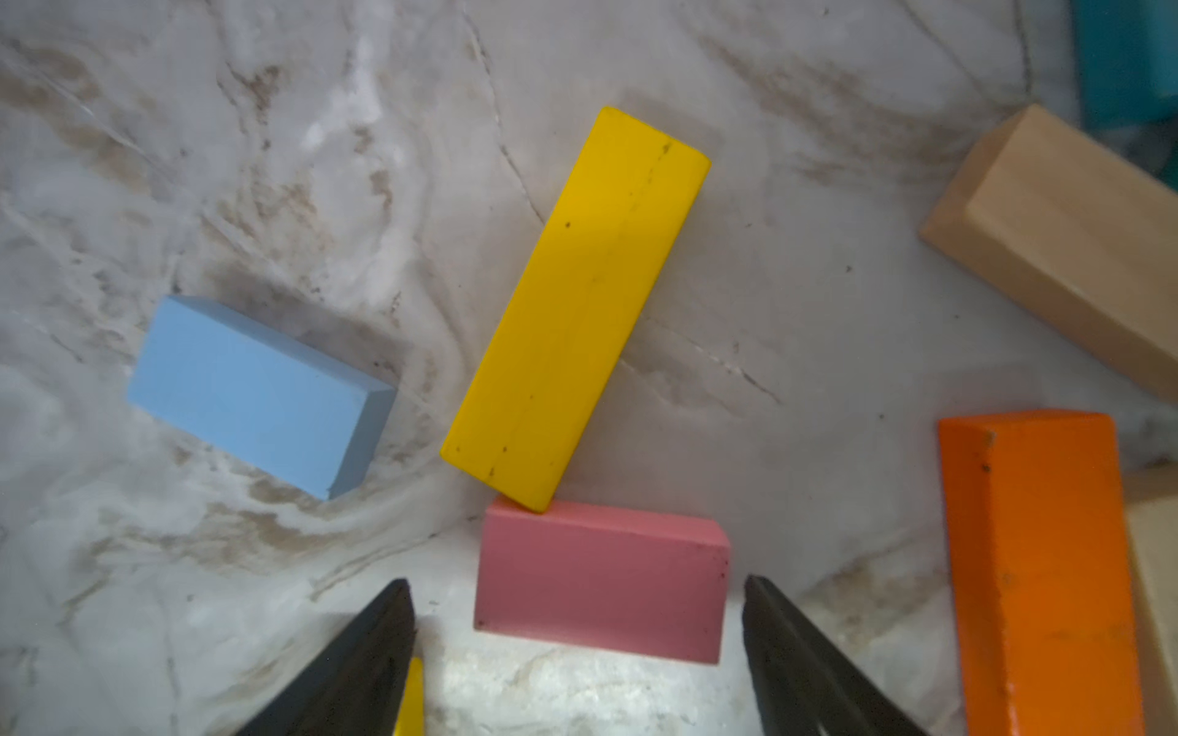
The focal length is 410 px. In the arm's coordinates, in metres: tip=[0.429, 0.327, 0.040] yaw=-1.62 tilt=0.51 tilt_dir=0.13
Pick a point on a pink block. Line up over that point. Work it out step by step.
Pink block: pixel (600, 572)
Where the gripper would land: (584, 593)
Offset right in the picture ≈ 0.004 m
Offset up in the picture ≈ 0.004 m
Picture right, in the arm's axes = (cos(yaw), sin(yaw)) = (cos(-1.62), sin(-1.62)) = (-0.049, -0.999)
Picture up, in the arm's axes = (-sin(yaw), cos(yaw)) = (0.999, -0.049)
Move = offset right × picture right + offset up × picture up = 0.004 × (-0.049, -0.999) + 0.004 × (0.999, -0.049) = (0.004, -0.004) m
Target = tip + move = (0.429, 0.327) + (0.004, -0.004) = (0.433, 0.323) m
Distance to move = √(0.004² + (-0.004)²) = 0.006 m
Lined up already (within 0.02 m)? 0.006 < 0.02, so yes
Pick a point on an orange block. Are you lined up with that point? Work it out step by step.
Orange block: pixel (1044, 572)
Where the gripper would land: (584, 593)
Offset right in the picture ≈ 0.104 m
Offset up in the picture ≈ 0.007 m
Picture right, in the arm's axes = (cos(yaw), sin(yaw)) = (cos(-1.62), sin(-1.62)) = (-0.049, -0.999)
Picture up, in the arm's axes = (-sin(yaw), cos(yaw)) = (0.999, -0.049)
Move = offset right × picture right + offset up × picture up = 0.104 × (-0.049, -0.999) + 0.007 × (0.999, -0.049) = (0.002, -0.104) m
Target = tip + move = (0.429, 0.327) + (0.002, -0.104) = (0.431, 0.223) m
Distance to move = √(0.002² + (-0.104)²) = 0.104 m
Lined up (within 0.02 m)? 0.104 ≥ 0.02, so no
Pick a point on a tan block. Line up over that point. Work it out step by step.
Tan block: pixel (1070, 248)
Where the gripper would land: (584, 593)
Offset right in the picture ≈ 0.108 m
Offset up in the picture ≈ 0.075 m
Picture right, in the arm's axes = (cos(yaw), sin(yaw)) = (cos(-1.62), sin(-1.62)) = (-0.049, -0.999)
Picture up, in the arm's axes = (-sin(yaw), cos(yaw)) = (0.999, -0.049)
Move = offset right × picture right + offset up × picture up = 0.108 × (-0.049, -0.999) + 0.075 × (0.999, -0.049) = (0.070, -0.112) m
Target = tip + move = (0.429, 0.327) + (0.070, -0.112) = (0.499, 0.215) m
Distance to move = √(0.070² + (-0.112)²) = 0.132 m
Lined up already (within 0.02 m)? 0.132 ≥ 0.02, so no
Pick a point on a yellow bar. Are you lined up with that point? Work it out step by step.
Yellow bar: pixel (575, 305)
Where the gripper would land: (584, 593)
Offset right in the picture ≈ -0.003 m
Offset up in the picture ≈ 0.064 m
Picture right, in the arm's axes = (cos(yaw), sin(yaw)) = (cos(-1.62), sin(-1.62)) = (-0.049, -0.999)
Picture up, in the arm's axes = (-sin(yaw), cos(yaw)) = (0.999, -0.049)
Move = offset right × picture right + offset up × picture up = -0.003 × (-0.049, -0.999) + 0.064 × (0.999, -0.049) = (0.064, 0.000) m
Target = tip + move = (0.429, 0.327) + (0.064, 0.000) = (0.493, 0.327) m
Distance to move = √(0.064² + 0.000²) = 0.064 m
Lined up (within 0.02 m)? 0.064 ≥ 0.02, so no
